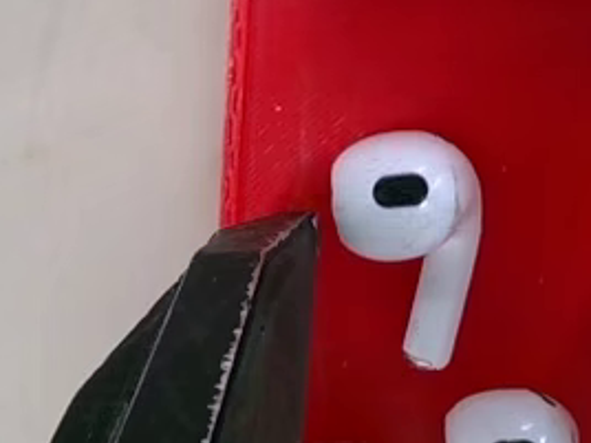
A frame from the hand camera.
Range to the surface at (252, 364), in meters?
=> 0.070 m.
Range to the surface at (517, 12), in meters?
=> 0.101 m.
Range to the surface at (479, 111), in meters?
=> 0.103 m.
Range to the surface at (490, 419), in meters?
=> 0.110 m.
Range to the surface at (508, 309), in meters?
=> 0.109 m.
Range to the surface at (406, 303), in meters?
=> 0.110 m.
